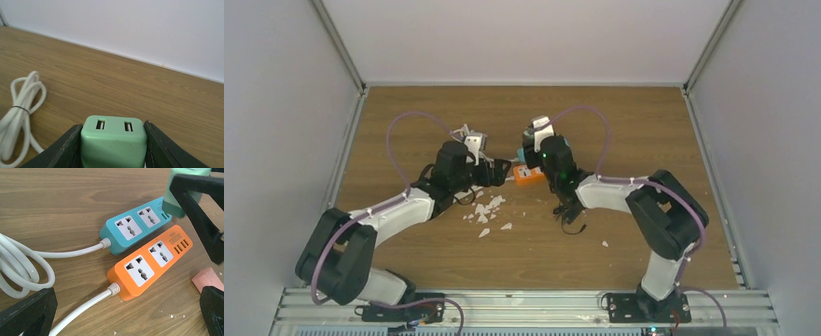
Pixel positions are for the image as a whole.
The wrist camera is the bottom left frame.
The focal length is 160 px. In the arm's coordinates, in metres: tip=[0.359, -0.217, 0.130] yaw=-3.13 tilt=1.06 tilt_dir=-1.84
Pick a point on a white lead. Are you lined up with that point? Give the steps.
White lead: pixel (70, 254)
Going straight down, the gripper lands at: (84, 317)
Offset right in the picture: about -0.029 m
Offset up in the picture: about 0.071 m
Picture right, in the arm's axes = (cos(yaw), sin(yaw)) = (cos(-3.13), sin(-3.13)) = (-1.000, -0.012)
Picture up, in the arm's axes = (-sin(yaw), cos(yaw)) = (0.012, -1.000)
Move = offset right * picture right + offset up * picture up = -0.029 * (-1.000, -0.012) + 0.071 * (0.012, -1.000) = (0.030, -0.071) m
Target = tip + move = (0.359, -0.217) + (0.030, -0.071) = (0.389, -0.288) m
Distance to move = sqrt(0.030^2 + (-0.071)^2) = 0.077 m
Lined up (within 0.02 m)? 0.077 >= 0.02, so no
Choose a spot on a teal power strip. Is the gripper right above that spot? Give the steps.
Teal power strip: pixel (133, 228)
Going straight down, the gripper lands at: (84, 317)
Offset right in the picture: about 0.052 m
Offset up in the picture: about 0.120 m
Picture right, in the arm's axes = (cos(yaw), sin(yaw)) = (cos(-3.13), sin(-3.13)) = (-1.000, -0.012)
Picture up, in the arm's axes = (-sin(yaw), cos(yaw)) = (0.012, -1.000)
Move = offset right * picture right + offset up * picture up = 0.052 * (-1.000, -0.012) + 0.120 * (0.012, -1.000) = (-0.051, -0.121) m
Target = tip + move = (0.359, -0.217) + (-0.051, -0.121) = (0.308, -0.338) m
Distance to move = sqrt((-0.051)^2 + (-0.121)^2) = 0.131 m
Lined up (within 0.02 m)? 0.131 >= 0.02, so no
